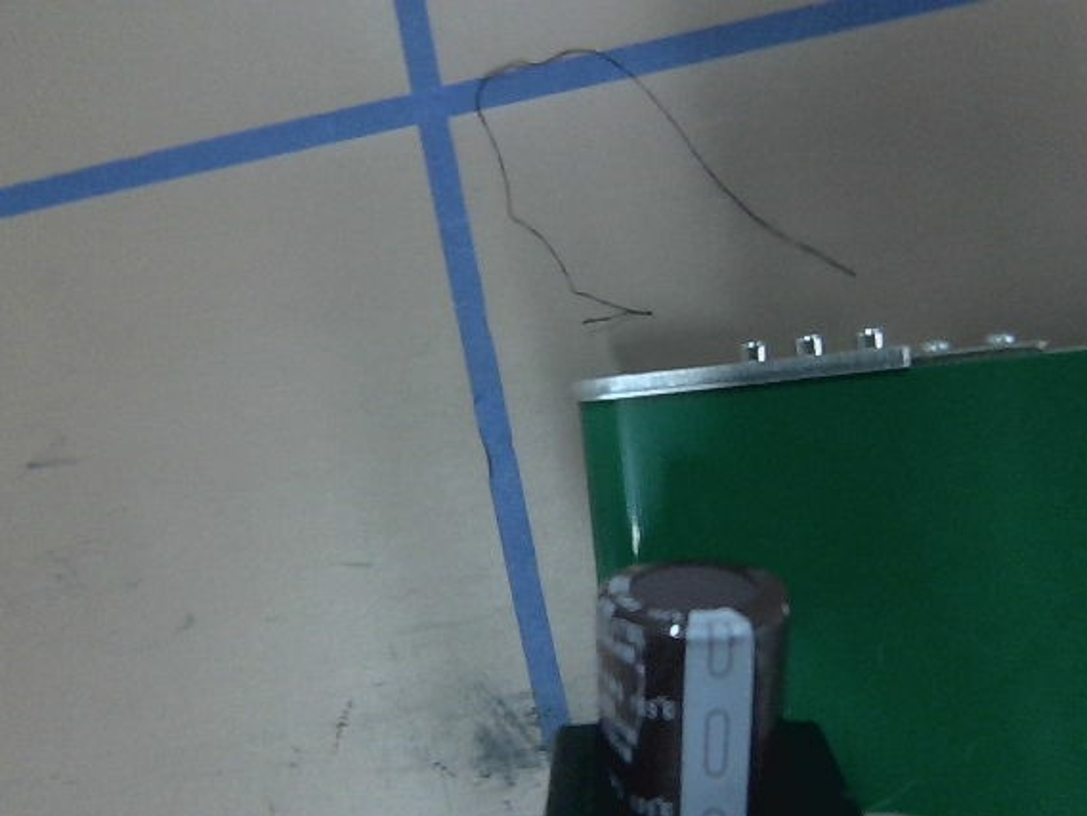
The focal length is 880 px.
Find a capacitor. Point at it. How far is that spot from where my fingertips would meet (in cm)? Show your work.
Where the fingertips would meet: at (684, 779), depth ≈ 16.0 cm
Capacitor: at (690, 631), depth ≈ 13.3 cm
Forward = object depth − fingertip depth = 13.3 − 16.0 = -2.7 cm
Right of the fingertips ≈ -0.1 cm
Down from the fingertips ≈ -3.2 cm
Straight-line distance = √(forward² + right² + down²) = √((-2.7)² + (-0.1)² + (-3.2)²) = 4.2 cm
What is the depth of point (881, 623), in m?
0.217
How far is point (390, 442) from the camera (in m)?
0.287
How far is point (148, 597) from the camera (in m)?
0.293
